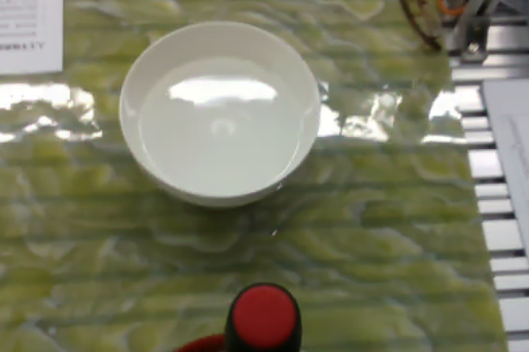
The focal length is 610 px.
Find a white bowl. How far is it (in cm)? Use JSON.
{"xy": [220, 98], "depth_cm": 62.1}
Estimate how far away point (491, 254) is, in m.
0.609
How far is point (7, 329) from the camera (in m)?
0.541
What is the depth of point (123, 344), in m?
0.544
